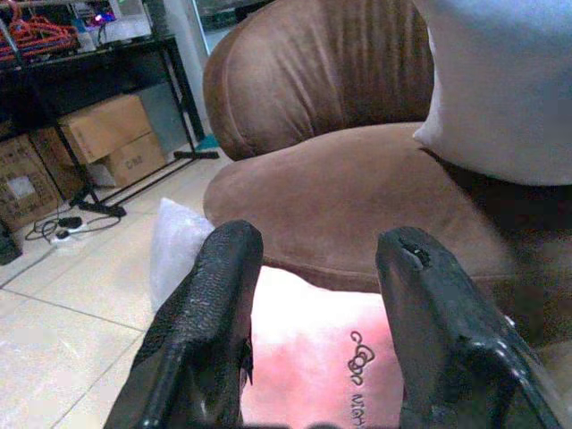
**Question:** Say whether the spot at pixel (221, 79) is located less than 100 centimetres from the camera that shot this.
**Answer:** Yes

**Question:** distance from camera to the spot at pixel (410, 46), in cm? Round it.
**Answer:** About 77 centimetres

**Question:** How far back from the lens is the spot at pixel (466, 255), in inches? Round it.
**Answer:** About 16 inches

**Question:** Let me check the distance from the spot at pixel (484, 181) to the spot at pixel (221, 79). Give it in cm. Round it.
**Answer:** About 56 centimetres

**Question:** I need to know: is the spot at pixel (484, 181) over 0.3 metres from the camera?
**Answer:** Yes

